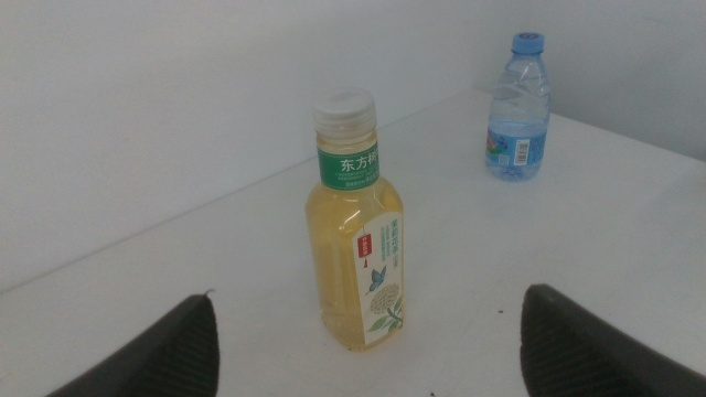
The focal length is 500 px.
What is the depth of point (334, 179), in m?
0.330
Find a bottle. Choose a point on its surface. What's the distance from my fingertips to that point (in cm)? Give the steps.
Where the fingertips would meet: at (369, 328), depth ≈ 11.9 cm
Bottle: at (354, 203), depth ≈ 33.7 cm
Ahead = object depth − fingertip depth = 33.7 − 11.9 = 21.8 cm
Right of the fingertips ≈ -0.3 cm
Down from the fingertips ≈ -2.8 cm
Distance = √(ahead² + right² + down²) = √(21.8² + (-0.3)² + (-2.8)²) = 22.0 cm
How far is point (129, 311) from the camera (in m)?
0.479
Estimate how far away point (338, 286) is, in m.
0.370
